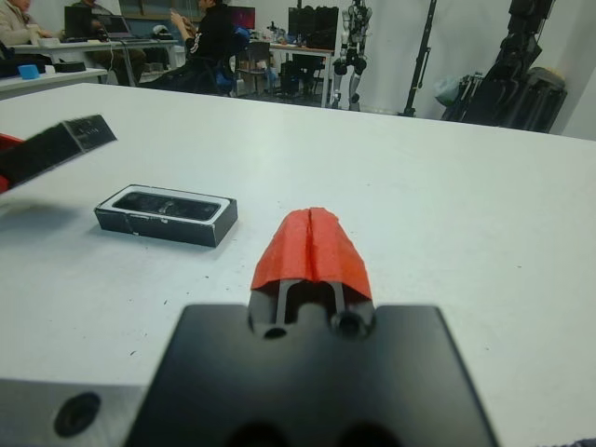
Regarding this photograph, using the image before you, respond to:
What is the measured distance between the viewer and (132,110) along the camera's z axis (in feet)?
1.772

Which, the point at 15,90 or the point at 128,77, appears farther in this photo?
the point at 128,77

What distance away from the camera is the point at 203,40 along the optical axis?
6.827 ft

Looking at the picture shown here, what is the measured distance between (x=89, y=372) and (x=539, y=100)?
10.001ft

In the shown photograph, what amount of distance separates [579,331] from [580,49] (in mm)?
3117

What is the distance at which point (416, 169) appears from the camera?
15.22 inches

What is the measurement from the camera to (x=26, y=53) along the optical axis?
1.755 metres

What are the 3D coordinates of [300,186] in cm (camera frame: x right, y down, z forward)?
(-0.8, -6.4, 32.7)

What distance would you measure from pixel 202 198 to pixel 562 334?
0.288m

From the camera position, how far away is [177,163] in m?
0.356

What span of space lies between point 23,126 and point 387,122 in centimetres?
65.0

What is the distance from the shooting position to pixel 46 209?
255 mm

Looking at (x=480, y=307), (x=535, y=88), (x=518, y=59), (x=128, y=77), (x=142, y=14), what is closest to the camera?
(x=480, y=307)

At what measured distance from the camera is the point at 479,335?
17.6 cm

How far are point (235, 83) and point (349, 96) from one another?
106.0 centimetres

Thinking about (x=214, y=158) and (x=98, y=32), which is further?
(x=98, y=32)

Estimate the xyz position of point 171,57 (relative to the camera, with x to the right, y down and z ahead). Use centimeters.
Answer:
(-143.8, -195.7, 293.3)

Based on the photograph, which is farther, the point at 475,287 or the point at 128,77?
the point at 128,77

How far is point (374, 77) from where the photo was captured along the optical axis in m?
3.058

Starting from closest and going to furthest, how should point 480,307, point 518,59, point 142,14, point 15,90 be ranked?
point 480,307 < point 15,90 < point 518,59 < point 142,14

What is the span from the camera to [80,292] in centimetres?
18.2

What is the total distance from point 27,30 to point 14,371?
9.640 ft

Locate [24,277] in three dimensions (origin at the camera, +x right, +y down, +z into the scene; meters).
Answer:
(-0.196, 0.025, 0.188)
